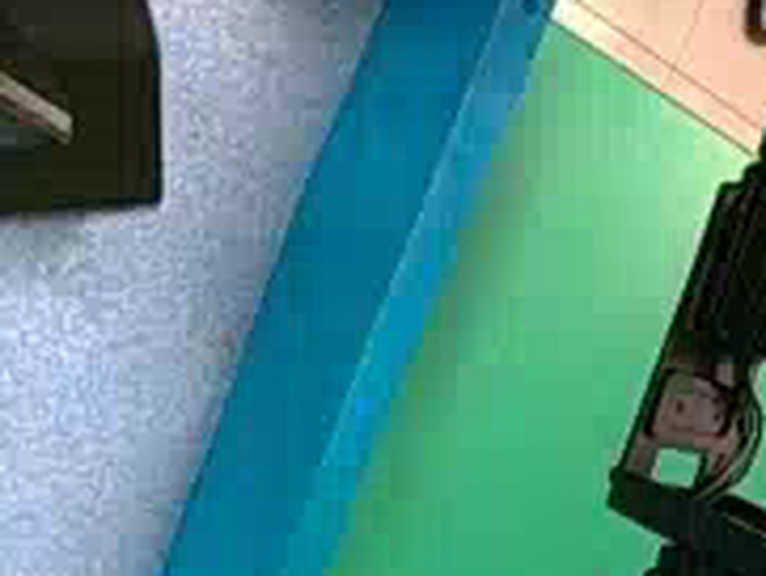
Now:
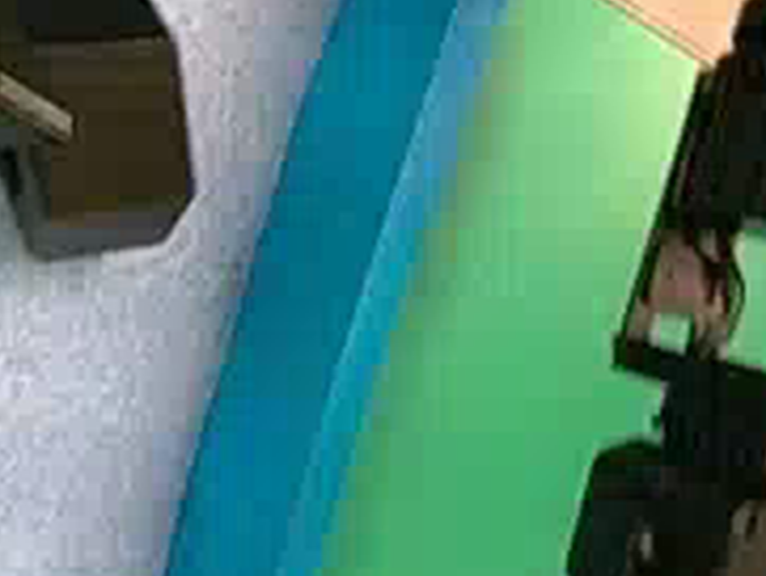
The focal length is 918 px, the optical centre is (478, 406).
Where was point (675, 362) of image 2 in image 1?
[677, 502]
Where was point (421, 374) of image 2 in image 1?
[425, 458]
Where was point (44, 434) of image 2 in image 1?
[12, 508]
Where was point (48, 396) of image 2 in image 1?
[19, 468]
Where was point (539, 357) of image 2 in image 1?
[554, 445]
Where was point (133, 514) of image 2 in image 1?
out of view
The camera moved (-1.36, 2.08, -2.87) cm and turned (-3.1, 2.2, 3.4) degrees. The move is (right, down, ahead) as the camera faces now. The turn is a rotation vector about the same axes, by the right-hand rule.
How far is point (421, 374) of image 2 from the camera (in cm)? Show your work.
In image 1: (425, 458)
Lens distortion: small
Corrected for the turn = (425, 458) rotated by (3.1, -2.2, -3.4) degrees = (391, 412)
Disparity in y = 412 - 374 = 38 px
Pixels from centre = 412 - 406 = 6 px
Depth = (focal length * move down - pixels from centre * move ahead) / disparity = (918 * 2.08 - 6 * (-2.87)) / 38 = (1909.44 - (-17.22)) / 38 = 1926.66 / 38 = 50.7 cm
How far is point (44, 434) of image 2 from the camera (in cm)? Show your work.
In image 1: (12, 508)
Lens distortion: small
Corrected for the turn = (12, 508) rotated by (3.1, -2.2, -3.4) degrees = (-25, 488)
Disparity in x = -25 - 44 = -69 px
Pixels from centre = -25 - 478 = -503 px
Depth = (focal length * move right - pixels from centre * move ahead) / disparity = (918 * (-1.36) - (-503) * (-2.87)) / (-69) = (-1248.48 - 1443.61) / (-69) = -2692.09 / (-69) = 39.0 cm
